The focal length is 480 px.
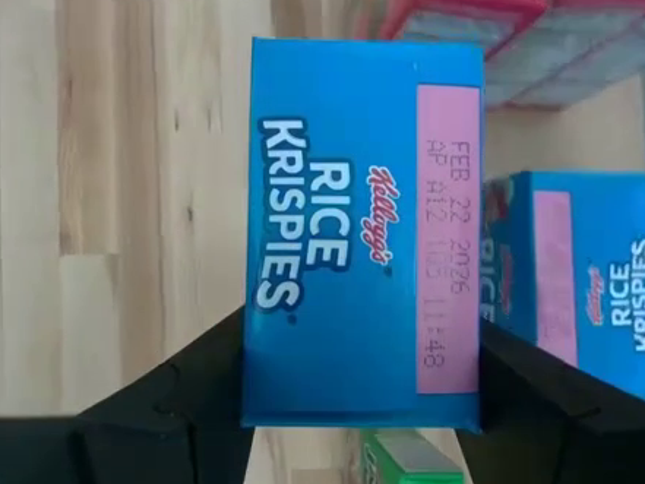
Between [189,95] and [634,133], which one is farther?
[634,133]

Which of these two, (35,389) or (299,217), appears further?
(35,389)

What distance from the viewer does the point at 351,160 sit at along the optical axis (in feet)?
0.278

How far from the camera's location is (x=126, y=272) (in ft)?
1.233

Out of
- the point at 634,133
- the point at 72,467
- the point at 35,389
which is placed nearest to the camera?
the point at 72,467

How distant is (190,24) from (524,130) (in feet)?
1.048

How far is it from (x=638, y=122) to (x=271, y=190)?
524 mm

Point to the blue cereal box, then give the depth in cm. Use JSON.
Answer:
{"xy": [364, 233], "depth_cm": 8.3}

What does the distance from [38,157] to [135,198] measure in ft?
0.270

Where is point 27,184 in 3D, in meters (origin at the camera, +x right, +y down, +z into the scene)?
(-0.237, -0.046, 0.364)

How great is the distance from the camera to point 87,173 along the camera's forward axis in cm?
37.4

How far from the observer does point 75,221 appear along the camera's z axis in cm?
37.0

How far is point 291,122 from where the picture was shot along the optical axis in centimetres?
8.5

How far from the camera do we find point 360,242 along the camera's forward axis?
8.3 centimetres

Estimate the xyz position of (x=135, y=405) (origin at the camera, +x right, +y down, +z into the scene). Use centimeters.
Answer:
(-2.4, 2.1, 5.9)

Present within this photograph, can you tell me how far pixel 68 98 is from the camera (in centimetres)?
37.4

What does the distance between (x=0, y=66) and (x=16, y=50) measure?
1.8cm

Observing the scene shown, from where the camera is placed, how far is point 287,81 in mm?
86
